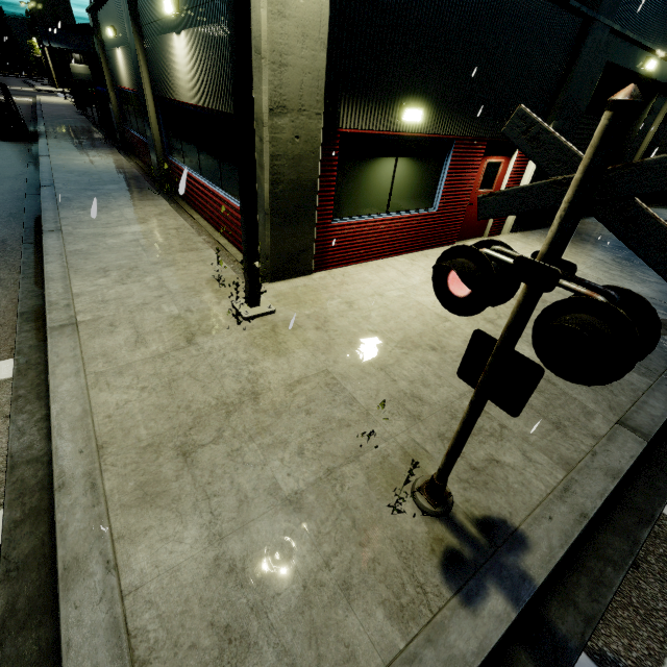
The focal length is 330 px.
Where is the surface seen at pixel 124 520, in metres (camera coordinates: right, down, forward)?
(-1.64, 1.47, 2.62)

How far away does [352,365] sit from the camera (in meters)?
4.42

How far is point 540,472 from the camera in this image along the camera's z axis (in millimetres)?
3340

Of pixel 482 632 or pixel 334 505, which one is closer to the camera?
pixel 482 632

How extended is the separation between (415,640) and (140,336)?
4372 millimetres

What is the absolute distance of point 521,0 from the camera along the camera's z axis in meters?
6.32

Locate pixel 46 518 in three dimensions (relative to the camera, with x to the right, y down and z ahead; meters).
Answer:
(-2.37, 1.53, 2.75)

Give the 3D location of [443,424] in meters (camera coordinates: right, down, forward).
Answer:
(1.23, 1.02, 3.73)

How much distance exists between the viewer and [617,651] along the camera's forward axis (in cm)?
246

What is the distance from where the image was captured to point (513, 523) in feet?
9.48

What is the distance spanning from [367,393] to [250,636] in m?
2.43

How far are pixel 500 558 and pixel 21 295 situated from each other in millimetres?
7299

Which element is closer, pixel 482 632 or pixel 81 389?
pixel 482 632

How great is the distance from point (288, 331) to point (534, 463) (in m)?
3.38

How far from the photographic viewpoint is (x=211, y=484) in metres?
2.92

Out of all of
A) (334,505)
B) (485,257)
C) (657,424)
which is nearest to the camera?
(485,257)

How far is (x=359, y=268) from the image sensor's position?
703 cm

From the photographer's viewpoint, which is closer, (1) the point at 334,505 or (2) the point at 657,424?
(1) the point at 334,505

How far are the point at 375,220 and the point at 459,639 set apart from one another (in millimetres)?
6578

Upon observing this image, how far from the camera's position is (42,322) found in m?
4.84

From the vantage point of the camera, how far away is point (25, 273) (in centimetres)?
593

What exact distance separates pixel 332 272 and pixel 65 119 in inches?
1094

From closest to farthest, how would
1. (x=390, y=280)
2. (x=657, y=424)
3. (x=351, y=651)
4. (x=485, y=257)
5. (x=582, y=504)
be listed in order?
(x=485, y=257), (x=351, y=651), (x=582, y=504), (x=657, y=424), (x=390, y=280)
